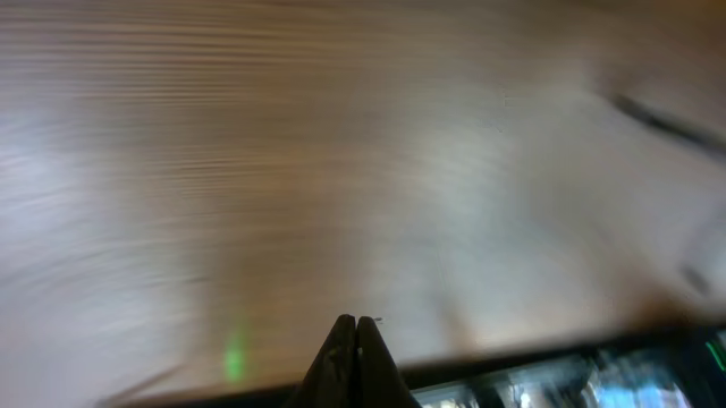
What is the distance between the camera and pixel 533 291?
0.277m

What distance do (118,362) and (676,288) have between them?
0.451 metres

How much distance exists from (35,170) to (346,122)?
11.5 centimetres

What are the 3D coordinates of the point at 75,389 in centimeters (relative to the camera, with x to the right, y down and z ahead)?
(-20.5, 13.1, 25.9)

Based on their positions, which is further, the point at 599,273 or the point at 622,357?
the point at 622,357

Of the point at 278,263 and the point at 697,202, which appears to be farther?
the point at 697,202

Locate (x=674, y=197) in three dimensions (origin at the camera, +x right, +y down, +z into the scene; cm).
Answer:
(18.8, -0.4, 22.1)

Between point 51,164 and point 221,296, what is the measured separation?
0.350 feet

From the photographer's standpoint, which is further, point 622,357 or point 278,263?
point 622,357

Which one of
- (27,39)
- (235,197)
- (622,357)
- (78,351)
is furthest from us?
(622,357)

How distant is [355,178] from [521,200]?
9.4 centimetres

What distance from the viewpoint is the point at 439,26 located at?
0.122 m

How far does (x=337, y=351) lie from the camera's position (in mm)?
72

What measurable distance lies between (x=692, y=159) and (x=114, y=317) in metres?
0.331

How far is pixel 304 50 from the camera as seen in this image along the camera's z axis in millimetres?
120

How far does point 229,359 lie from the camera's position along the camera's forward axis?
26.8 cm

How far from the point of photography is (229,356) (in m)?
0.265

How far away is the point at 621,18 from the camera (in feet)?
0.432

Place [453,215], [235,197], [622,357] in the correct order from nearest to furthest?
[235,197] < [453,215] < [622,357]

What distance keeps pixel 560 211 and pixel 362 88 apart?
0.473ft

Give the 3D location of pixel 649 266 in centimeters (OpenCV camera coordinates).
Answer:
(22.2, 4.8, 28.3)

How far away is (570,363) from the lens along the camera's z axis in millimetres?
391

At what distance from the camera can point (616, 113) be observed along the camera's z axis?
164 mm
